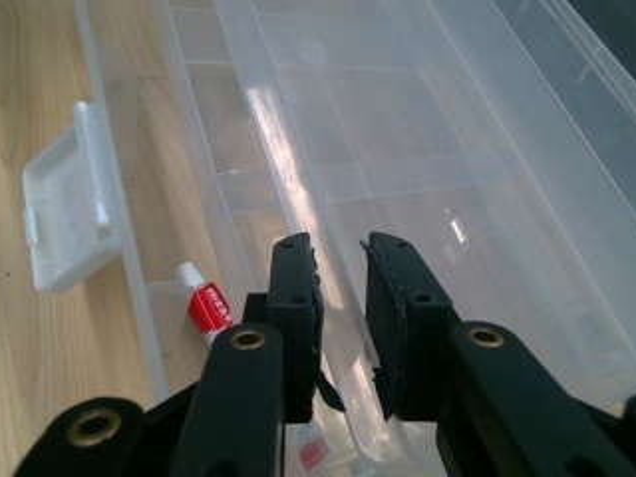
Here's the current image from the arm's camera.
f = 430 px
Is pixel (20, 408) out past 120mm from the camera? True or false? True.
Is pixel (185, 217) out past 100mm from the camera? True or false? True.
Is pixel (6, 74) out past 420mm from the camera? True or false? False.
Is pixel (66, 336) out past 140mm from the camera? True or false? True.
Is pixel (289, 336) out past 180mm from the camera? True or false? False.
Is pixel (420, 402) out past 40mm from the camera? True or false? True.
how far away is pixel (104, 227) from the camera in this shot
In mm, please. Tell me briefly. 161mm.
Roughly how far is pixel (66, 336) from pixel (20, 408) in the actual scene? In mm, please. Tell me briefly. Around 38mm.
